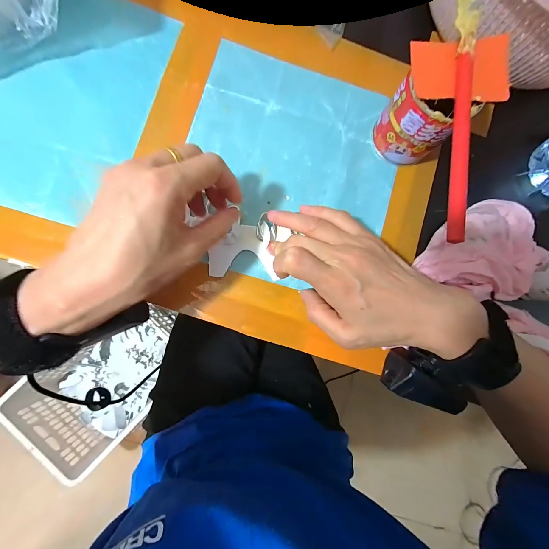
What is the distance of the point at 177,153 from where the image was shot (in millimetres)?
163

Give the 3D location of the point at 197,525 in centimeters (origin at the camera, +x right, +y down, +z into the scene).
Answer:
(-5.6, 18.3, 17.7)

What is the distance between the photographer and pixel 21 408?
69.5 cm

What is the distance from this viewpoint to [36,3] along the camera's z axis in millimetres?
211

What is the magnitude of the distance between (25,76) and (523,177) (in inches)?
21.10

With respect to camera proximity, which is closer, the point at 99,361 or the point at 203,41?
the point at 203,41

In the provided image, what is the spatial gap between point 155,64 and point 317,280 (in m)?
0.278

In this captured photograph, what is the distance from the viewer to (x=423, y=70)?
19.2cm

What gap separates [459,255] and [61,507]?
139.7 centimetres

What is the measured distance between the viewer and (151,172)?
0.137 m

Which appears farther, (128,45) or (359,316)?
(128,45)

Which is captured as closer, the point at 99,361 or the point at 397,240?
the point at 397,240

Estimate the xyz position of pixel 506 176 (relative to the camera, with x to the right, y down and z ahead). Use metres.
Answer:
(0.278, -0.117, 0.291)

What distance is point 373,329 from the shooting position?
0.186 meters

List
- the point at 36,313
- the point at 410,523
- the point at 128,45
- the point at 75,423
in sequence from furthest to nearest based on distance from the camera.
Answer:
the point at 410,523 > the point at 75,423 > the point at 128,45 > the point at 36,313

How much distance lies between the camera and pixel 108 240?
0.453 ft

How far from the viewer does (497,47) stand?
19.6cm

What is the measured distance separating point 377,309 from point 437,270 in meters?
0.089

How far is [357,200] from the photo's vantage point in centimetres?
25.8

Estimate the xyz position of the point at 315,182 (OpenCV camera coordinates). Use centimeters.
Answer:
(4.3, -9.6, 25.3)

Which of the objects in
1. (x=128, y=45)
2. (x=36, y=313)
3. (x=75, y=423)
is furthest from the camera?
(x=75, y=423)

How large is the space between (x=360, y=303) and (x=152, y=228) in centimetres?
14.9

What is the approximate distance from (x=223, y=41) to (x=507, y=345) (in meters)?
0.392
